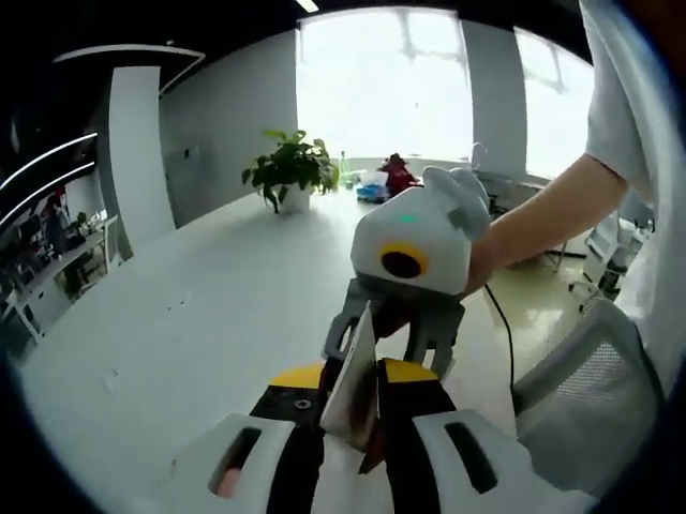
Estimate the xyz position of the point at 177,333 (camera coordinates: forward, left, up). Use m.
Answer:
(0.313, 0.312, -0.140)

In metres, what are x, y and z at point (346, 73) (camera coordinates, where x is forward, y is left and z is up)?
(1.764, 0.012, 1.882)

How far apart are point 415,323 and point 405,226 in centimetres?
7.5

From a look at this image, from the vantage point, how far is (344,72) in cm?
176.0

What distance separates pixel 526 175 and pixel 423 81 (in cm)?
145.8

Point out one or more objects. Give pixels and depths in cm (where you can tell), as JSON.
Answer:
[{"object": "white table", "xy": [204, 322], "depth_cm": 34.4}, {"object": "potted plant", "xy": [286, 170], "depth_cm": 78.6}, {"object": "grey mesh chair", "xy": [590, 396]}, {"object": "white squeeze tube", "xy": [355, 363]}]

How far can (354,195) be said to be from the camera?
3.680ft

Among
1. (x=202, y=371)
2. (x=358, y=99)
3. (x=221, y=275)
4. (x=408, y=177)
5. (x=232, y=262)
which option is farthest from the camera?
(x=358, y=99)

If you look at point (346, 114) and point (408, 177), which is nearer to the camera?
point (408, 177)

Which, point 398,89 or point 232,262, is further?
point 398,89

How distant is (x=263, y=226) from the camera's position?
0.781 m

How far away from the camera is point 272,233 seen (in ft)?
2.329

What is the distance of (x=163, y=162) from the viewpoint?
2.393 metres

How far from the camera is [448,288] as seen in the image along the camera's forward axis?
126mm

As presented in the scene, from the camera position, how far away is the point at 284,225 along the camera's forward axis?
0.778 meters

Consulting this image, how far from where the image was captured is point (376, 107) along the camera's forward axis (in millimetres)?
1905

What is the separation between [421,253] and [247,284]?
42.8 centimetres

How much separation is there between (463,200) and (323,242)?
0.527 metres
